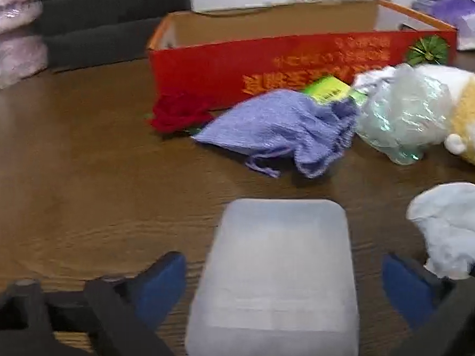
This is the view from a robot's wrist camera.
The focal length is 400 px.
1. What horizontal direction, left or right, takes the red cardboard box at (227, 56) to the iridescent plastic bag at (408, 113) in this picture? Format: JSON
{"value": "right"}
2. Moving the iridescent plastic bag at (408, 113) horizontally to reach the purple drawstring pouch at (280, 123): right or left? Format: JSON
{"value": "left"}
3. In the camera image, is the red cardboard box at (227, 56) up or down from the purple drawstring pouch? Format: JSON
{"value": "up"}
4. In image coordinates, must the iridescent plastic bag at (408, 113) move up or down to reach the red cardboard box at (227, 56)? Format: JSON
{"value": "up"}
5. is the iridescent plastic bag at (408, 113) too wide for a gripper opening of 3.6 cm? Format: JSON
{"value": true}
